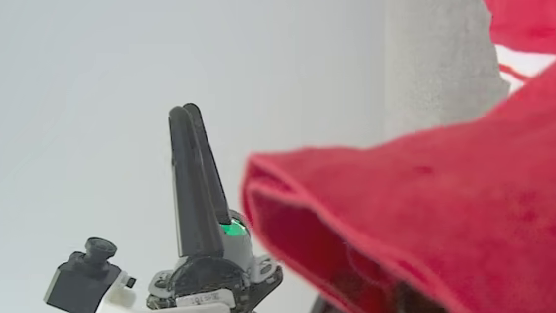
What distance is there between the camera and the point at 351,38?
74.7 centimetres

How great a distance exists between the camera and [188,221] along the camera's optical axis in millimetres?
295

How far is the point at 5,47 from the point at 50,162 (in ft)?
0.566

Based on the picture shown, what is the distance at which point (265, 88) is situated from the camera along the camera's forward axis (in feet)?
2.538

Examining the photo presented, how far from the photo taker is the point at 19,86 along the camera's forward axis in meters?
0.808

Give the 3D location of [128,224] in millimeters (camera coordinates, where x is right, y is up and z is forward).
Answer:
(-236, -111, 833)

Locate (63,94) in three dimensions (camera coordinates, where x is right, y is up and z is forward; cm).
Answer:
(-31.2, 8.7, 80.6)

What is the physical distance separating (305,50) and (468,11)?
1.539 feet

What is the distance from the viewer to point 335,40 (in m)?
0.751

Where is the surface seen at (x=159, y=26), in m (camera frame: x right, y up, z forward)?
(-0.166, 0.185, 0.775)

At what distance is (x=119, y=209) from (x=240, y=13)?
360mm

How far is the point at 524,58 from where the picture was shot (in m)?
0.197

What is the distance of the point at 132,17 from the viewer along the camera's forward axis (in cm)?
77.6

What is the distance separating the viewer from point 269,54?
0.764 metres

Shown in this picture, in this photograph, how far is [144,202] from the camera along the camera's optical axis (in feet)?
2.694

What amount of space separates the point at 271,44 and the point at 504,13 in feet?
1.897
